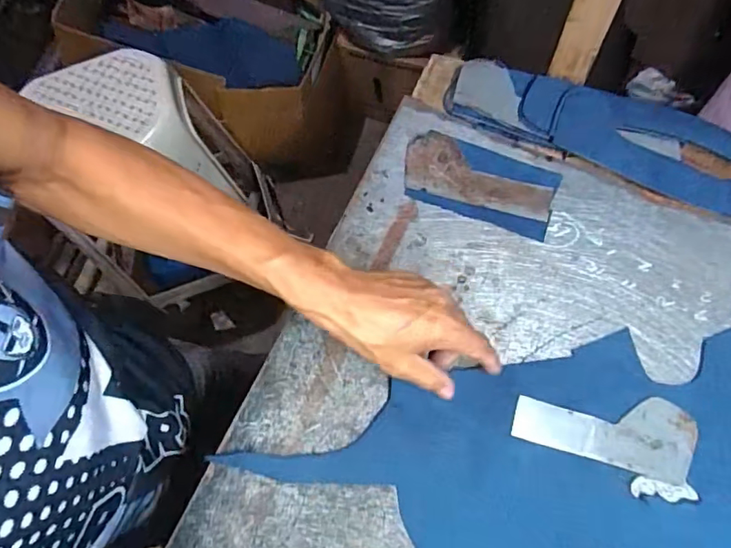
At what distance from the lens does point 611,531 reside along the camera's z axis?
1.279ft

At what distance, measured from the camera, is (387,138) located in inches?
20.53

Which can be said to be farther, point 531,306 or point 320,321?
point 531,306

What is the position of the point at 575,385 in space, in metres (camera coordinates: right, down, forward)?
(0.175, 0.092, 0.430)

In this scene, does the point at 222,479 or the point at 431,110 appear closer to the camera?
the point at 222,479

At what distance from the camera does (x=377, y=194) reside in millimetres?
503

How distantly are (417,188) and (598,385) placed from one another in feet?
0.77

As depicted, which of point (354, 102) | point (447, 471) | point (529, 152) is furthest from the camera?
point (354, 102)

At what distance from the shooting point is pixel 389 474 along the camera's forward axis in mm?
415

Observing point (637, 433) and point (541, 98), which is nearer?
point (637, 433)

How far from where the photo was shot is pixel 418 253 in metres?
0.48

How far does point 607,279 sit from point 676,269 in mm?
61

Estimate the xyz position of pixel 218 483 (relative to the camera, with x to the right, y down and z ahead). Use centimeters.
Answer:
(-11.7, 16.7, 41.5)

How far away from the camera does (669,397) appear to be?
425 millimetres

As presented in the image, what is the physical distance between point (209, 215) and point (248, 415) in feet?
0.58

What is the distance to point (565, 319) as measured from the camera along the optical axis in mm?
455

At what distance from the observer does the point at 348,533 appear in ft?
1.32

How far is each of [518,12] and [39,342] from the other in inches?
49.77

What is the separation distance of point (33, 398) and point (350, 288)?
197 mm

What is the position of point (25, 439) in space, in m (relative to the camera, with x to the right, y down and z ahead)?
(-0.181, 0.088, 0.279)

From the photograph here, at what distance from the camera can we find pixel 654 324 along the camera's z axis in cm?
44.8

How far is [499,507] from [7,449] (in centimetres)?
32.8

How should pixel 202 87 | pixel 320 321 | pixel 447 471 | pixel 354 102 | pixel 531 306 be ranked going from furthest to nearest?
pixel 354 102 → pixel 202 87 → pixel 531 306 → pixel 447 471 → pixel 320 321
